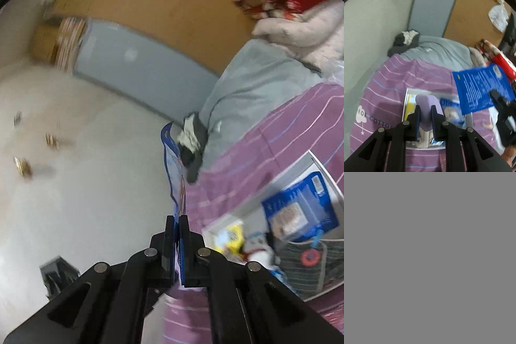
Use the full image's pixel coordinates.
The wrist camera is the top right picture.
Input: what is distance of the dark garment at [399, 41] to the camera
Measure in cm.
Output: 60.2 cm.
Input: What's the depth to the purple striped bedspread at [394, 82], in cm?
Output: Approximately 28.4 cm.
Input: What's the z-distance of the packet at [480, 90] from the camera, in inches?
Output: 5.2 in.
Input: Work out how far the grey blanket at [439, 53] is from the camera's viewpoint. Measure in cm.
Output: Looks like 57.5 cm.
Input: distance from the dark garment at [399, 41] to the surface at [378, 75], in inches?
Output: Straight line: 19.1 in.
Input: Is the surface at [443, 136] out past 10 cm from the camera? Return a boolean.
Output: false
